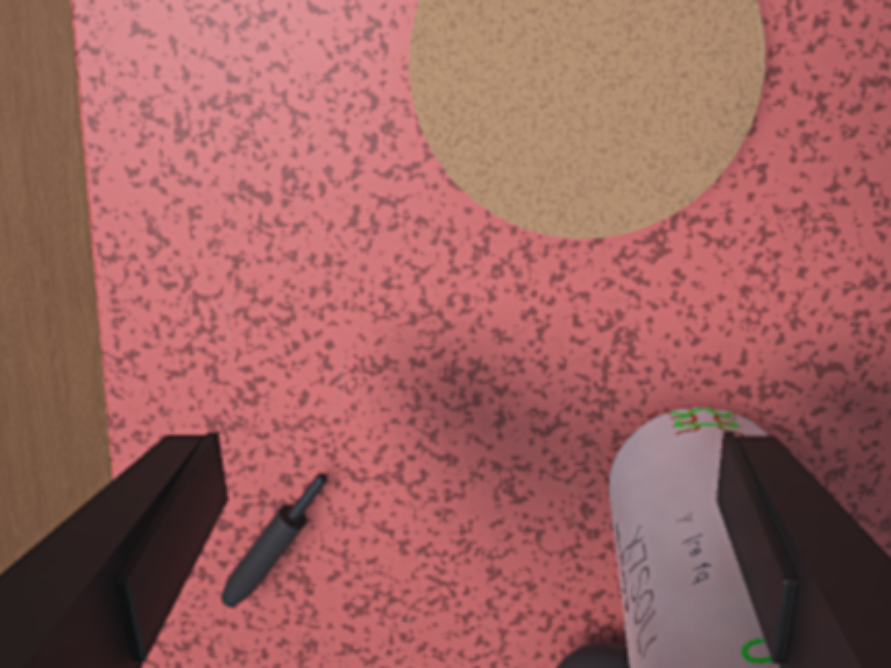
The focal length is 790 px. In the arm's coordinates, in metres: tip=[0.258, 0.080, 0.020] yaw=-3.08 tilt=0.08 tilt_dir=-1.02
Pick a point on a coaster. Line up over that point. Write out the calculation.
Coaster: at (586, 58)
Spot straight below the gripper: (494, 327)
Error right in the image: about 0.025 m
Error up in the image: about 0.078 m
Image right, in the arm's axes = (cos(yaw), sin(yaw)) = (cos(-3.08), sin(-3.08)) = (-0.998, -0.062)
Image up, in the arm's axes = (-sin(yaw), cos(yaw)) = (0.062, -0.998)
Move = error right * image right + error up * image up = 0.025 * (-0.998, -0.062) + 0.078 * (0.062, -0.998) = (-0.020, -0.079) m
Goal = tip + move = (0.258, 0.080) + (-0.020, -0.079) = (0.238, 0.001) m
Distance to move = sqrt((-0.020)^2 + (-0.079)^2) = 0.081 m
Lined up to begin with (within 0.02 m)? 0.081 >= 0.02, so no
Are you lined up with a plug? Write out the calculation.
Plug: at (269, 547)
Spot straight below the gripper: (494, 327)
Error right in the image: about -0.069 m
Error up in the image: about -0.071 m
Image right, in the arm's axes = (cos(yaw), sin(yaw)) = (cos(-3.08), sin(-3.08)) = (-0.998, -0.062)
Image up, in the arm's axes = (-sin(yaw), cos(yaw)) = (0.062, -0.998)
Move = error right * image right + error up * image up = -0.069 * (-0.998, -0.062) + (-0.071) * (0.062, -0.998) = (0.064, 0.075) m
Goal = tip + move = (0.258, 0.080) + (0.064, 0.075) = (0.322, 0.155) m
Distance to move = sqrt(0.064^2 + 0.075^2) = 0.099 m
Lined up (within 0.02 m)? 0.099 >= 0.02, so no
